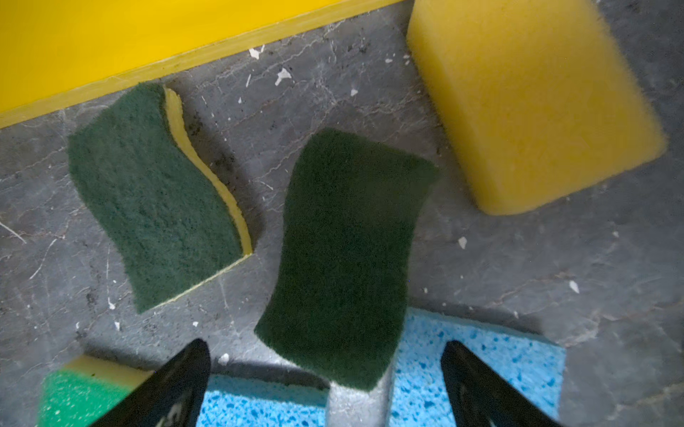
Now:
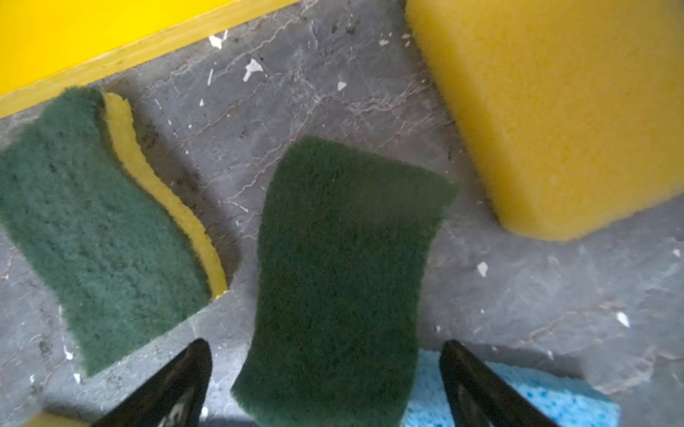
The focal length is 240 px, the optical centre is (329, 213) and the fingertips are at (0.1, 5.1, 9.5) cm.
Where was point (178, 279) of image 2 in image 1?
[218, 235]
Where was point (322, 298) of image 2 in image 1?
[334, 251]
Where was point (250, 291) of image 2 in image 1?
[272, 255]
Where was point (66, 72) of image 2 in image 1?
[134, 71]
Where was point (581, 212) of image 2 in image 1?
[532, 191]
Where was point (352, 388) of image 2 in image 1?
[354, 324]
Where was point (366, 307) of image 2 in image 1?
[367, 259]
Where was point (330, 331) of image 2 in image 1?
[339, 277]
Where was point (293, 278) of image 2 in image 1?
[311, 236]
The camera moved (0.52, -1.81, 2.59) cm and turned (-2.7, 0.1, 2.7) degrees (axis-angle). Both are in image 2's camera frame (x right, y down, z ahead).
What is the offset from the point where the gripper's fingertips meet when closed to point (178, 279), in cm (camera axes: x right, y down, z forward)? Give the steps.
Same point in image 1: (218, 235)
Lens distortion: small
Corrected for the turn = (218, 235) rotated by (2.7, -0.1, -2.7) degrees = (219, 229)
Parallax in y = 229 - 279 = -50 px
Pixels from centre = 229 - 213 = 16 px
Depth = (focal length × move down - pixels from centre × move ahead) / parallax = (240 × (-1.81) - 16 × 2.59) / (-50) = (-434.4 - 41.44) / (-50) = -475.84 / (-50) = 9.5 cm
Right of the camera ≈ -6.0 cm
Down from the camera ≈ 2.4 cm
From the fingertips = (right, down, depth) - fingertips = (-6.0, 2.4, 9.5) - (0.1, 5.1, 9.5) = (-6.1, -2.7, 0.0) cm
Would the fingertips close on that exact spot? no
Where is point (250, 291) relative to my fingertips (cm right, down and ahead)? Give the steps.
Same point in image 1: (272, 255)
Lens distortion: small
Corrected for the turn = (272, 255) rotated by (2.7, -0.1, -2.7) degrees = (274, 246)
Parallax in y = 246 - 291 = -45 px
Pixels from centre = 246 - 213 = 33 px
Depth = (focal length × move down - pixels from centre × move ahead) / parallax = (240 × (-1.81) - 33 × 2.59) / (-45) = (-434.4 - 85.47) / (-45) = -519.87 / (-45) = 11.6 cm
Right of the camera ≈ -3.8 cm
Down from the camera ≈ 3.5 cm
From the fingertips = (right, down, depth) - fingertips = (-3.8, 3.5, 11.6) - (0.1, 5.1, 9.5) = (-3.9, -1.6, 2.1) cm
Would the fingertips close on that exact spot? no
